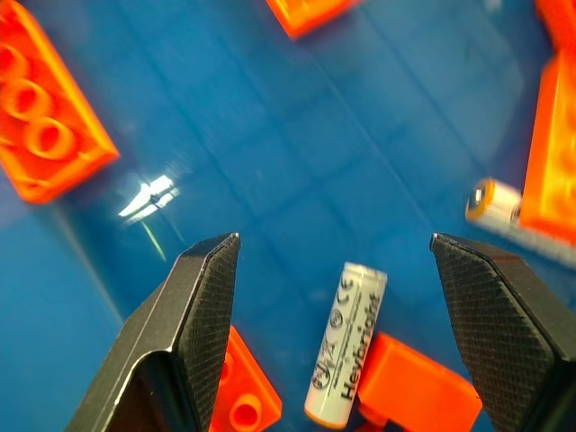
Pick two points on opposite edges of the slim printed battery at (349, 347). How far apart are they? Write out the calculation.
True span ≈ 1.4 cm
Endpoints: (323, 340), (366, 352)
Apparent span = √((366 − 323)² + (352 − 340)²) = 45 px
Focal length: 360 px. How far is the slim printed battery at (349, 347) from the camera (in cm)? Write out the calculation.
Distance = focal length × true span / apparent span = 360 × 1.4 / 45 = 11.2 cm
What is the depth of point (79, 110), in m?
0.12
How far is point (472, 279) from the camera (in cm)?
8.0
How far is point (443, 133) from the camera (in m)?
0.13
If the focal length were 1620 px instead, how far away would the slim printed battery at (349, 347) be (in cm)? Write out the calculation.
Distance = focal length × true span / apparent span = 1620 × 1.4 / 45 = 50.4 cm
